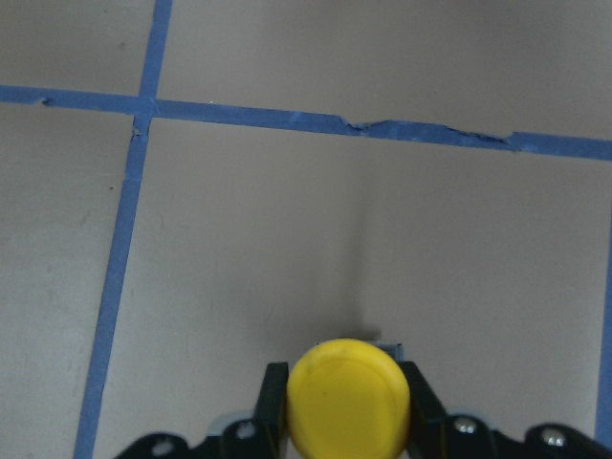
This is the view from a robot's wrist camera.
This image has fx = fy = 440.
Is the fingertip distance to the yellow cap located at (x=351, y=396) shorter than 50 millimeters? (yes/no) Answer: Yes.
